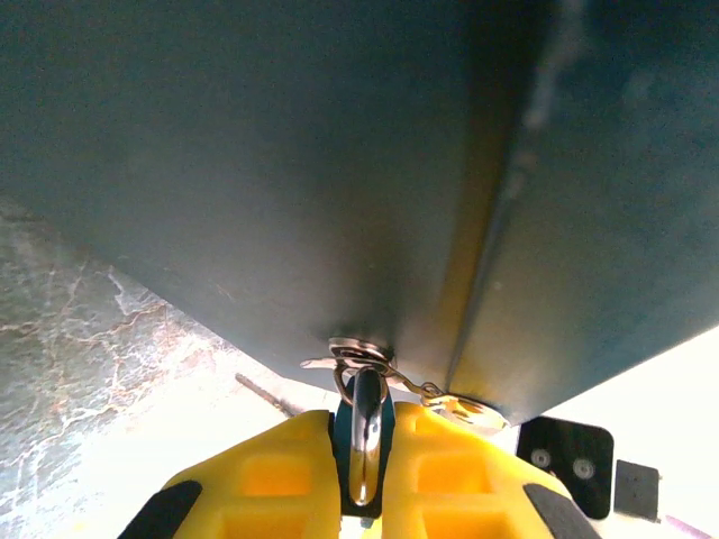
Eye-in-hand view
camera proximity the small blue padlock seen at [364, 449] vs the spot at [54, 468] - The small blue padlock seen at [364, 449]
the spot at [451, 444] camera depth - 7.4cm
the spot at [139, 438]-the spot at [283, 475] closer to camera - The spot at [283, 475]
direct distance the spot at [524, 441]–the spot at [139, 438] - 17.7cm
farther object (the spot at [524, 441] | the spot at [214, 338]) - The spot at [524, 441]
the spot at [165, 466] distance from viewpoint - 13.2cm
